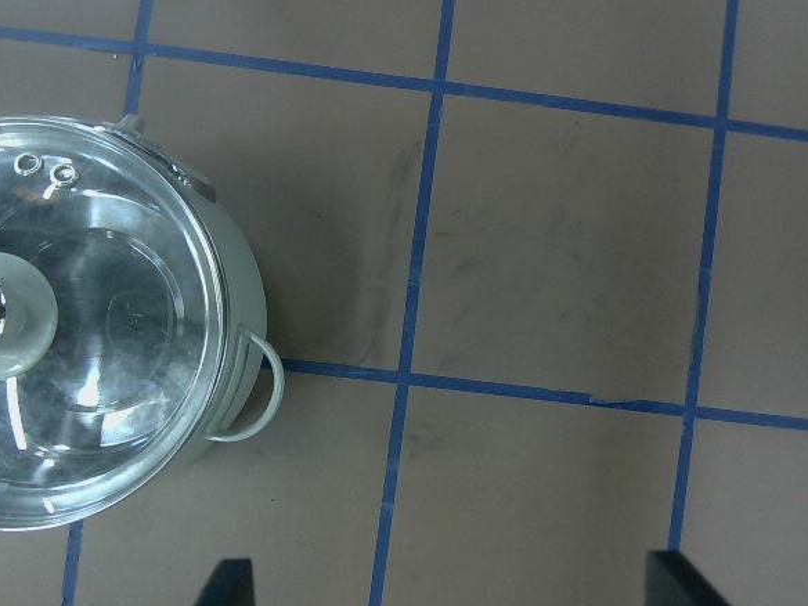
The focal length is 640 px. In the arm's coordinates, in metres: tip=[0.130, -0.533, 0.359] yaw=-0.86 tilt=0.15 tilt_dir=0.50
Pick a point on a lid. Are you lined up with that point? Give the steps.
Lid: at (118, 346)
Going straight down, the gripper lands at: (400, 428)
Error right in the picture ≈ -0.199 m
Error up in the picture ≈ 0.067 m
Picture right, in the arm's axes = (cos(yaw), sin(yaw)) = (cos(-0.86), sin(-0.86)) = (0.652, -0.758)
Picture up, in the arm's axes = (-sin(yaw), cos(yaw)) = (0.758, 0.652)
Move = error right · picture right + error up · picture up = -0.199 · (0.652, -0.758) + 0.067 · (0.758, 0.652) = (-0.079, 0.195) m
Target = tip + move = (0.130, -0.533) + (-0.079, 0.195) = (0.051, -0.338) m
Distance to move = √((-0.079)² + 0.195²) = 0.210 m
Lined up (within 0.02 m)? 0.210 ≥ 0.02, so no
